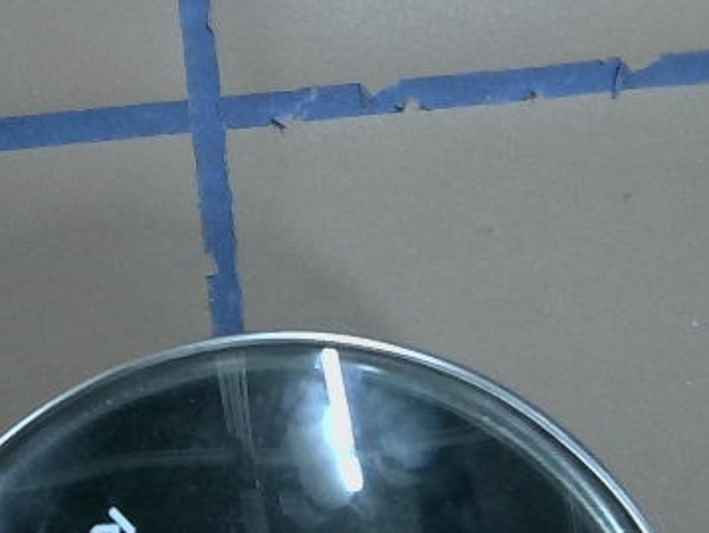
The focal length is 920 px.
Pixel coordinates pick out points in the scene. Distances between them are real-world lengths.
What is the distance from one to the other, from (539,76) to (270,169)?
87 mm

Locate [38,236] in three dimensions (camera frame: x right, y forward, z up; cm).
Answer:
(-9.4, 26.8, 0.9)

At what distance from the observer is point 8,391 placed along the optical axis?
0.865 ft

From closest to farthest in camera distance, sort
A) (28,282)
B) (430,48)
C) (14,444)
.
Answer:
(14,444) < (28,282) < (430,48)

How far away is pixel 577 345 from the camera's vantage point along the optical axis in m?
0.29

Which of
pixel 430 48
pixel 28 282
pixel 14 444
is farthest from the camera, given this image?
pixel 430 48

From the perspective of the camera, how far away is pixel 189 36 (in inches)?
10.91

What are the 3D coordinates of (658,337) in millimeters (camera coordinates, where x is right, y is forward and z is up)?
(92, 291, -22)

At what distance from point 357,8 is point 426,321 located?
9.7 cm

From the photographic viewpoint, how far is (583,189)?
0.29 m

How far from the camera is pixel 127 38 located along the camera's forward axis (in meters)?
0.28

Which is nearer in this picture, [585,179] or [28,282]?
[28,282]

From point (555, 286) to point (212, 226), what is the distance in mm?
105

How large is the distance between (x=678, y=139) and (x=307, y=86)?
0.375ft

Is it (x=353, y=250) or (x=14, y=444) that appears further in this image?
(x=353, y=250)

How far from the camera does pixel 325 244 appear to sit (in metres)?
0.28

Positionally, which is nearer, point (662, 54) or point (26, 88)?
point (26, 88)

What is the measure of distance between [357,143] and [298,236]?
0.110 feet

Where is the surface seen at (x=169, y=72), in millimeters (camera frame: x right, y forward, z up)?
(-56, 276, 58)

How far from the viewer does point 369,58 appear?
0.28 meters

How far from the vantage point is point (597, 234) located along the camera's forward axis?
0.954 feet

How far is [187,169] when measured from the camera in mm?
275

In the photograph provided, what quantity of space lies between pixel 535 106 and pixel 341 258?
0.247 ft
